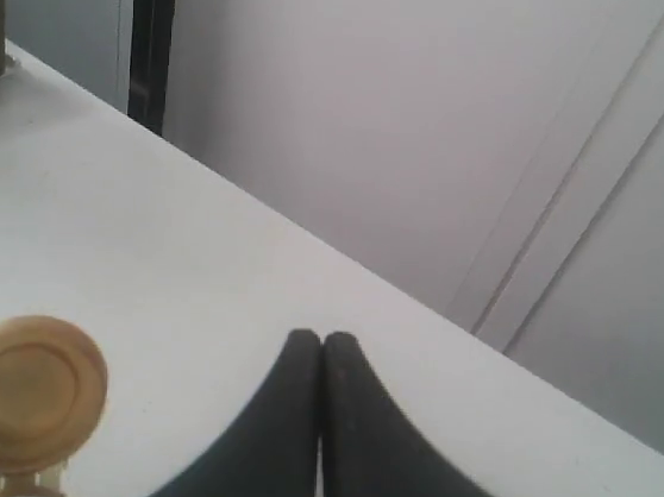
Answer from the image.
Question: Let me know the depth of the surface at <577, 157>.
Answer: 89.9 cm

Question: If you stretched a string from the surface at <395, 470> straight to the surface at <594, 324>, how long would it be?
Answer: 103.0 cm

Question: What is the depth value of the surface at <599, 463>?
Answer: 50.2 cm

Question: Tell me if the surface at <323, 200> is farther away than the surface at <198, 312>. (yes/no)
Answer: yes

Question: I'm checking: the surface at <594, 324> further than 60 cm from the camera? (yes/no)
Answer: yes

